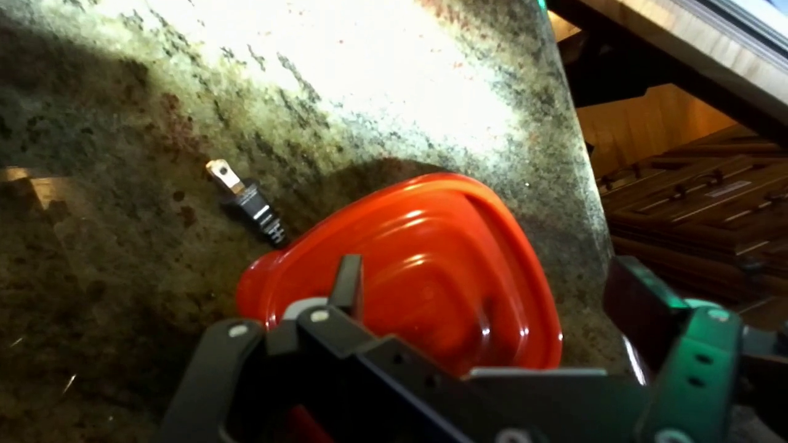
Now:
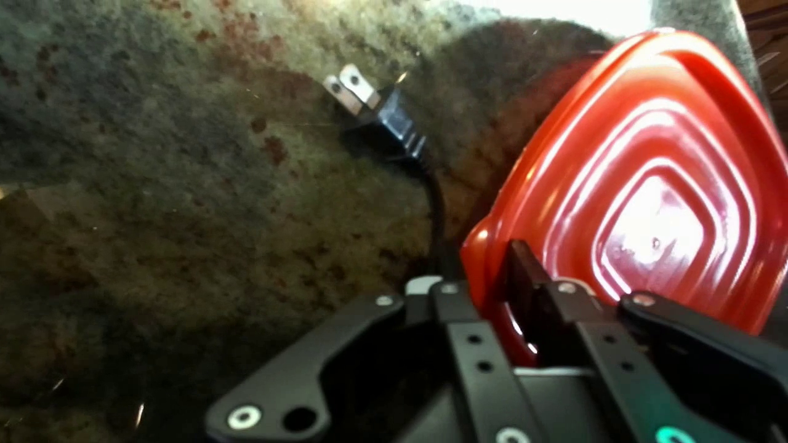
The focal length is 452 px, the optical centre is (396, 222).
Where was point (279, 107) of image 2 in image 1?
[197, 186]
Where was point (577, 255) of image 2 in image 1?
hidden
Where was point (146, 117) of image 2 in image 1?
[95, 176]
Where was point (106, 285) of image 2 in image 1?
[38, 290]
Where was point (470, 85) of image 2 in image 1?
[351, 195]
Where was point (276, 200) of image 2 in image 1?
[180, 253]
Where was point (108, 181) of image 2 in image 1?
[57, 216]
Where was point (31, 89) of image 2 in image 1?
[18, 143]
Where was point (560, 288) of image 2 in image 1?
moved
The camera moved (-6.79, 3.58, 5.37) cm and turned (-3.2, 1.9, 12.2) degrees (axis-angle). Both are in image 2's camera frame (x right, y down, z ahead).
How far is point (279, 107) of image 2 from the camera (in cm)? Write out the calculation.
Same point in image 1: (197, 186)
Lens distortion: small
Corrected for the turn = (197, 186) rotated by (3.2, -1.9, -12.2) degrees = (172, 205)
Parallax in x = 172 - 279 = -107 px
Pixels from centre = 172 - 396 = -224 px
Depth = (focal length * move right - pixels from centre * move ahead) / parallax = (452 * (-6.79) - (-224) * 5.37) / (-107) = (-3069.08 - (-1202.88)) / (-107) = -1866.2 / (-107) = 17.4 cm
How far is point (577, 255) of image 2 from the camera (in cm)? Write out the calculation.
Same point in image 1: hidden, so can't triangulate
Estimated depth ~ 18.1 cm
